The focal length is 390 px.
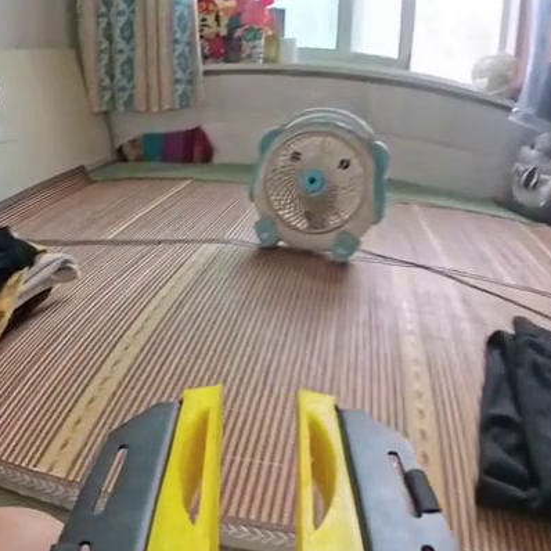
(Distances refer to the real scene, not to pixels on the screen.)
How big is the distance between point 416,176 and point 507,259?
0.951 meters

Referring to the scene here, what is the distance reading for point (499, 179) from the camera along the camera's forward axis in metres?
1.817

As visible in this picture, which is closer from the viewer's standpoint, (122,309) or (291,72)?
(122,309)

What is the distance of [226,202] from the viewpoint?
138.2cm

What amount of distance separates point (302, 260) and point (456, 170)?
1348mm

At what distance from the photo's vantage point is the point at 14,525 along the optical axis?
0.873ft

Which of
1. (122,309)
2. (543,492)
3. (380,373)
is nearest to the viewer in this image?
(543,492)

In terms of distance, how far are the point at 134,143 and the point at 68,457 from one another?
1986mm

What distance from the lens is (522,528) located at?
32.7 cm

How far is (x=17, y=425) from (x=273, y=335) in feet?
1.398

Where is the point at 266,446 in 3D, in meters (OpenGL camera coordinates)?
(-0.011, -0.204, -0.439)

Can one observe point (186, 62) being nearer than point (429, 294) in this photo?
No

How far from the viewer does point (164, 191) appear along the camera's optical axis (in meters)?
1.545

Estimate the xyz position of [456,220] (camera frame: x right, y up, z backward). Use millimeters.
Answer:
(665, 235, -1400)

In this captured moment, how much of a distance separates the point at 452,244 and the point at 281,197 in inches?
21.78

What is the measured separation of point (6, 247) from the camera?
613mm

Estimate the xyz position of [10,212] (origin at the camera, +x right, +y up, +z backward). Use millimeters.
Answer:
(-981, 304, -1302)

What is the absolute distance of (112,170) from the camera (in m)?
1.917

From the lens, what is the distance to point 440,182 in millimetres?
1903

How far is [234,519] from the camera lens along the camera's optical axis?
13.58 inches

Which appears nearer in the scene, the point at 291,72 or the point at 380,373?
the point at 380,373

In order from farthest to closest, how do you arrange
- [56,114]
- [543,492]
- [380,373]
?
1. [56,114]
2. [380,373]
3. [543,492]

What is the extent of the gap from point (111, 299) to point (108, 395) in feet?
0.949
